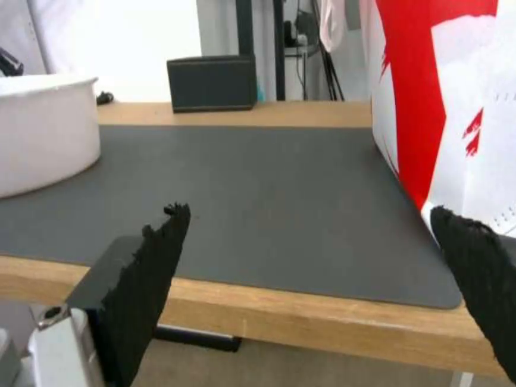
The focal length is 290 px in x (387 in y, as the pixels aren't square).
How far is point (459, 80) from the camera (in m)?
0.189
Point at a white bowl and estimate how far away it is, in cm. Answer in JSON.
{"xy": [50, 140], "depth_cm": 35.7}
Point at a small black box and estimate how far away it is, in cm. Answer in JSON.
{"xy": [206, 84], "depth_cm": 70.3}
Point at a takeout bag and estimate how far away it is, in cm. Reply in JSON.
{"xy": [470, 75], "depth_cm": 18.4}
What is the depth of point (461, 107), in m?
0.192
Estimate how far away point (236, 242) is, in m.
0.256
